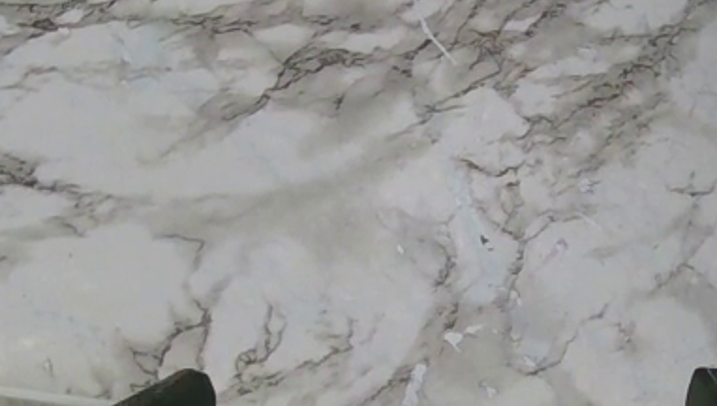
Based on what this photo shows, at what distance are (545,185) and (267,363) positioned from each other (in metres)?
0.15

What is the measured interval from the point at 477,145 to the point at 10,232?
0.19 meters

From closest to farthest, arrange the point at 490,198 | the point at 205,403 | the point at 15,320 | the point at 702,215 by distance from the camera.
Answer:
the point at 205,403 < the point at 15,320 < the point at 490,198 < the point at 702,215

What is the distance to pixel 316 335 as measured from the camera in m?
0.32

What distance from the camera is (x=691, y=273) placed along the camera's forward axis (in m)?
0.38

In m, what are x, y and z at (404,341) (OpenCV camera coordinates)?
(0.019, 0.057, 0.333)

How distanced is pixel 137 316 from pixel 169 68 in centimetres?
9.8

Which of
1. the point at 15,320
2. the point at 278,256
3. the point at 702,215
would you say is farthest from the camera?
the point at 702,215

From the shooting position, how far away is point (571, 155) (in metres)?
0.38

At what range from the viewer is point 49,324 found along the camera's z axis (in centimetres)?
30.2

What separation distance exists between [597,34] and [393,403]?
210 millimetres

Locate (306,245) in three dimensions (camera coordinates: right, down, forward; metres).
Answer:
(-0.019, 0.017, 0.334)

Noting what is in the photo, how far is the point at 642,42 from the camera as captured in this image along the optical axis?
409 mm

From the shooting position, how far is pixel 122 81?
0.33m

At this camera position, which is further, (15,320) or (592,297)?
(592,297)

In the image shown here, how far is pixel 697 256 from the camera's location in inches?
15.12

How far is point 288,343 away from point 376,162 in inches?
3.35

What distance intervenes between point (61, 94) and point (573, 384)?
23.6 cm

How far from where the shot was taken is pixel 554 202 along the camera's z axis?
37.0cm

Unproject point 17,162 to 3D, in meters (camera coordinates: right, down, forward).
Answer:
(-0.119, -0.013, 0.314)

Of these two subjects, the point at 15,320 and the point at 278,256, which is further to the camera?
the point at 278,256

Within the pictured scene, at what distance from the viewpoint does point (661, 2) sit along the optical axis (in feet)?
1.38

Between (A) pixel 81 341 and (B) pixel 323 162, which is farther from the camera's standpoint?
(B) pixel 323 162
